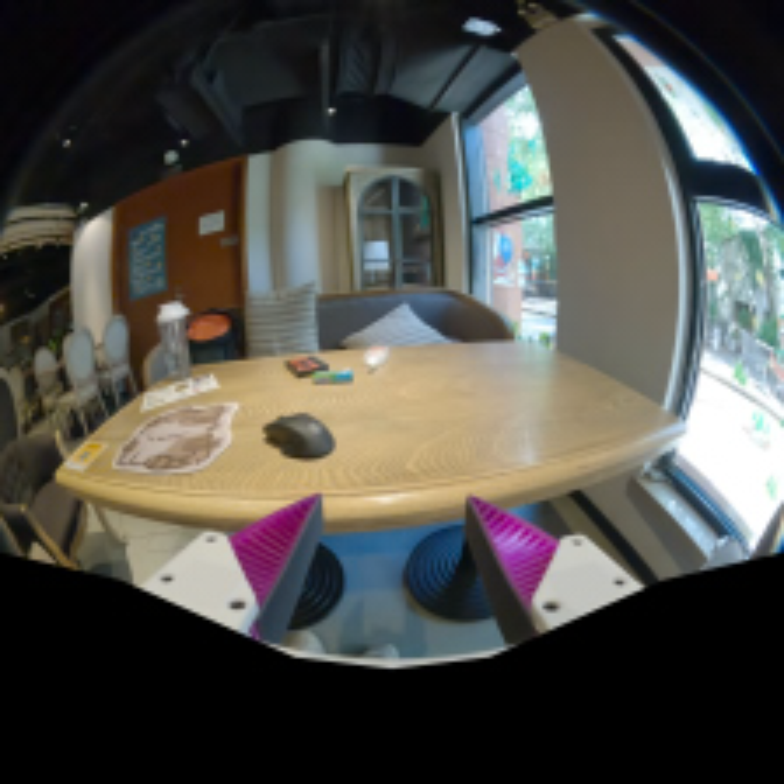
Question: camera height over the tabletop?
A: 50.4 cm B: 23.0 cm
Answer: B

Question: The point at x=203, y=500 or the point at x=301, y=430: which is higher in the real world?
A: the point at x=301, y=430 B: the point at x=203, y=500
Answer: A

